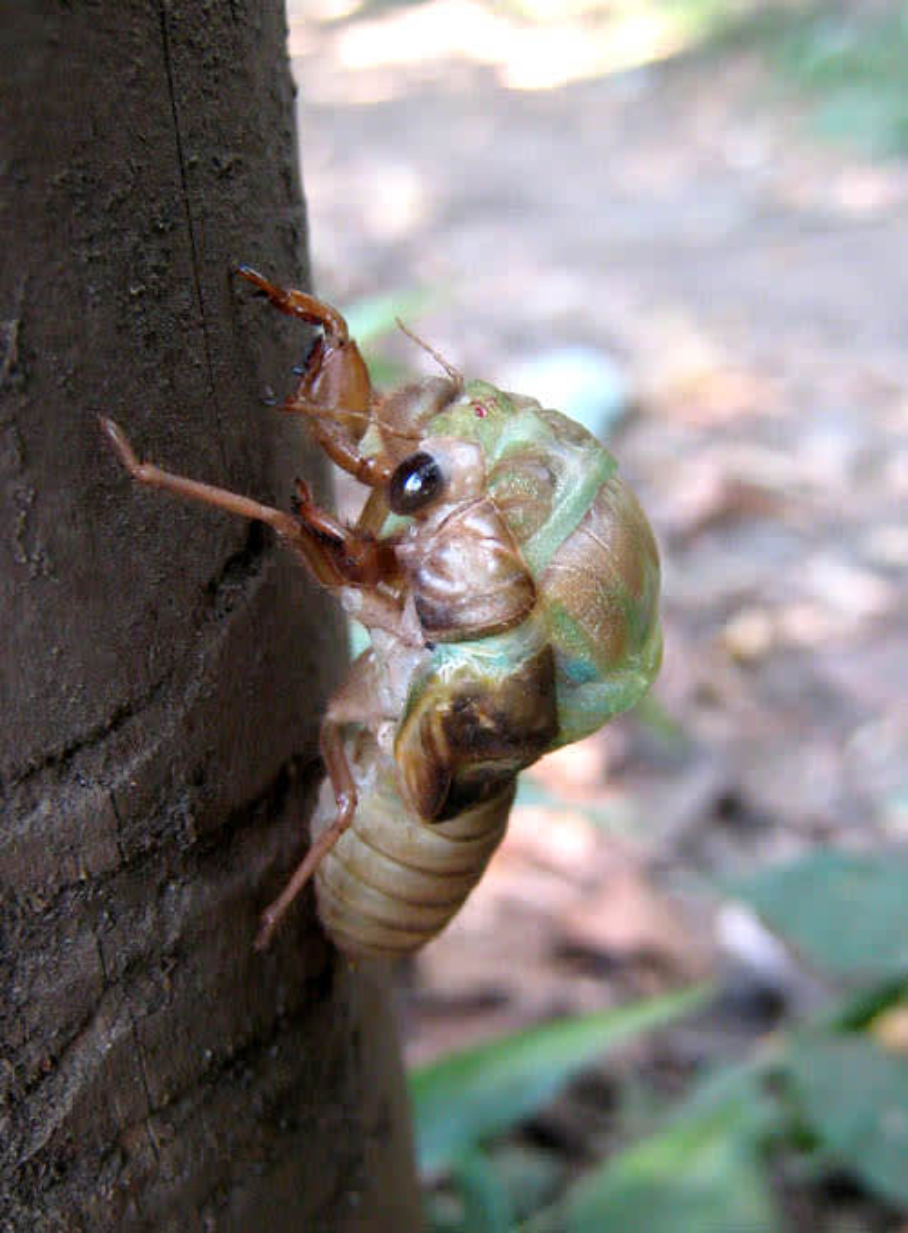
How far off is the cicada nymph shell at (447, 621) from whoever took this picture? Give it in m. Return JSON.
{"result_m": 0.116}
